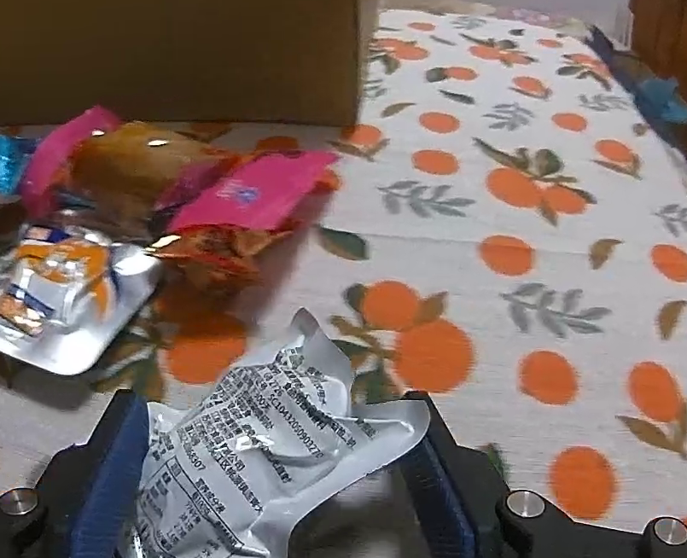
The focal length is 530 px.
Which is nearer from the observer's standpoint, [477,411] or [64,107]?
[477,411]

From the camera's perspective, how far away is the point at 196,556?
0.314ft

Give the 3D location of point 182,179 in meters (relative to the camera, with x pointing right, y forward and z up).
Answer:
(-0.054, 0.169, 0.033)

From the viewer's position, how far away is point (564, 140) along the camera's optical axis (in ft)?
0.801

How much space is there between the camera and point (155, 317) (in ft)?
0.523

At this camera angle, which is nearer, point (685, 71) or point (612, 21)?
point (685, 71)

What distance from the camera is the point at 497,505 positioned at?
7.8 centimetres

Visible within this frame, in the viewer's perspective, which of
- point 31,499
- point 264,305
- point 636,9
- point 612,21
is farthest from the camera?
point 612,21

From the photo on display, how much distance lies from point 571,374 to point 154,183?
14.8 centimetres

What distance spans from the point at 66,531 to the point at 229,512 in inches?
1.55

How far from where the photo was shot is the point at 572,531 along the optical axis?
2.78 inches

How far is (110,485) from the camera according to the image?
0.266 ft

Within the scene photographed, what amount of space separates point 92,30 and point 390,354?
20.4 centimetres

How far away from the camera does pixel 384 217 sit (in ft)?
0.645

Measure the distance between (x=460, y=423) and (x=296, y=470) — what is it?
0.171 ft

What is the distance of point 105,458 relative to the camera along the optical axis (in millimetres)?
82

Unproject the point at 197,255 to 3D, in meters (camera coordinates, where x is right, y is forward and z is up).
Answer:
(-0.043, 0.151, 0.007)

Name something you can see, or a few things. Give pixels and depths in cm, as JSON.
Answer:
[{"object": "orange-print cloth", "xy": [625, 254], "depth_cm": 18.4}]
